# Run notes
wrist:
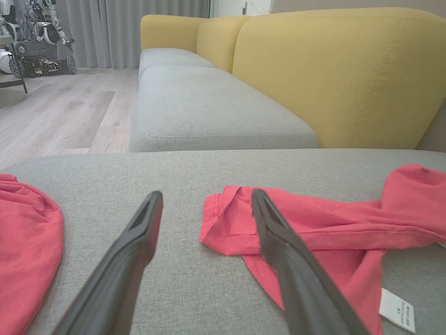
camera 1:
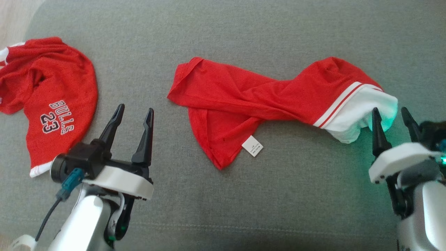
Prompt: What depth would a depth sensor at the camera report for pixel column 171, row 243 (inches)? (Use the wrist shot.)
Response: 9 inches.

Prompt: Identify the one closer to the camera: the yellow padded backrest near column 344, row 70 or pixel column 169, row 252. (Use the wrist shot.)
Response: Pixel column 169, row 252.

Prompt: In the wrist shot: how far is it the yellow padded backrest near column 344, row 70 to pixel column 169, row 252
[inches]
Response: 28 inches.

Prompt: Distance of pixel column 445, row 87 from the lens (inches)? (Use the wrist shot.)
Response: 26 inches.

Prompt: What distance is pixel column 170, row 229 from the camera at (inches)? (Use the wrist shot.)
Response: 10 inches.

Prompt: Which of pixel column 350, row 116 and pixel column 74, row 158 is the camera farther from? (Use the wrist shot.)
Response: Pixel column 350, row 116.

